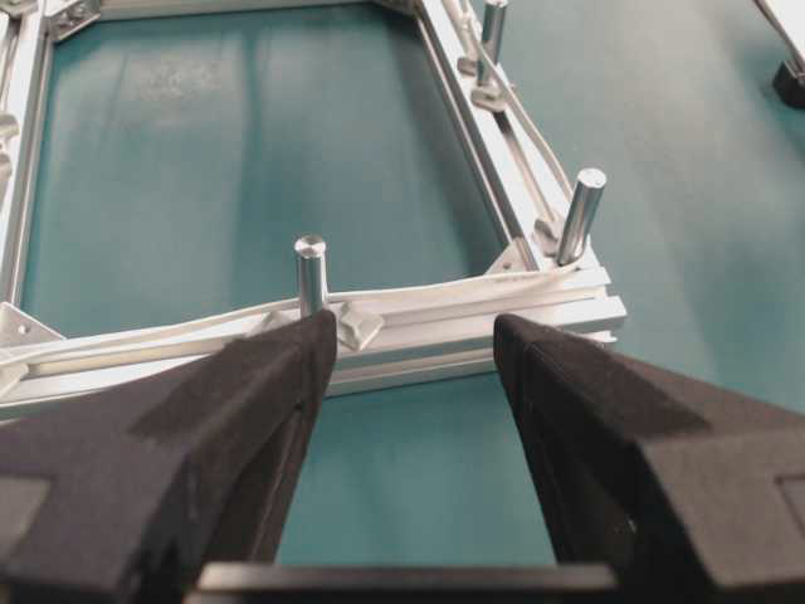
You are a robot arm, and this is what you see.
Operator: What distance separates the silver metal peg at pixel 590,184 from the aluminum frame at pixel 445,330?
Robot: 3 inches
